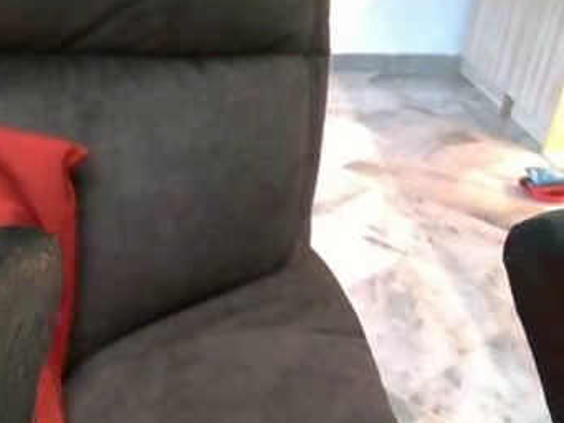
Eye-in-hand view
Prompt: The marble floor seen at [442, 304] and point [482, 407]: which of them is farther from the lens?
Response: The marble floor seen at [442, 304].

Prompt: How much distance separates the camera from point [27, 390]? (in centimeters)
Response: 7.9 centimeters.

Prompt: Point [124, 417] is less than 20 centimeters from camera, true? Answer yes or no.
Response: No.

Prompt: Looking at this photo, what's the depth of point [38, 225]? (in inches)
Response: 17.5 inches.

